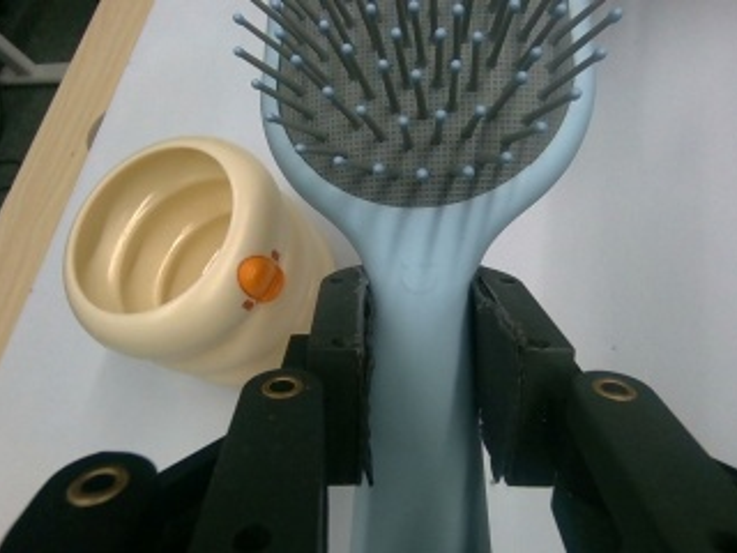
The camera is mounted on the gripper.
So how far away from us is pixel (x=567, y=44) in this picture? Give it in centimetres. Around 8.3 cm.
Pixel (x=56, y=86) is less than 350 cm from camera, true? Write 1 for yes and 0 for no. 1
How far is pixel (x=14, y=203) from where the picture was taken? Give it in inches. It's roughly 16.6 in from the lens.
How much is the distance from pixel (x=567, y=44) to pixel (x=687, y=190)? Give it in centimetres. It comes to 21.4 cm.
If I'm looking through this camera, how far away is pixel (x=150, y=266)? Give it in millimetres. Around 256 mm.
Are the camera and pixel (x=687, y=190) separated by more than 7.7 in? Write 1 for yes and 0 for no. 1
